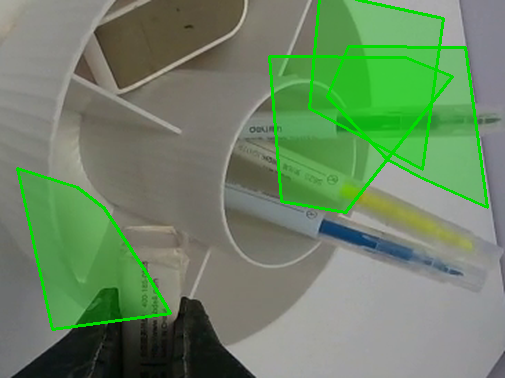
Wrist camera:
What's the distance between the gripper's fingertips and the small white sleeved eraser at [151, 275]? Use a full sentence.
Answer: Measured from the fingertips, the small white sleeved eraser at [151, 275] is 24 millimeters away.
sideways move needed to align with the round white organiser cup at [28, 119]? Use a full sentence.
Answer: To be in line with the round white organiser cup at [28, 119], the fingertips should slide 38 millimeters to the left.
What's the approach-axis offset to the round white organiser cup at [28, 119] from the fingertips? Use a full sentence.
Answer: Along the gripper's pointing direction, the round white organiser cup at [28, 119] lies ahead of the fingertips by 49 millimeters.
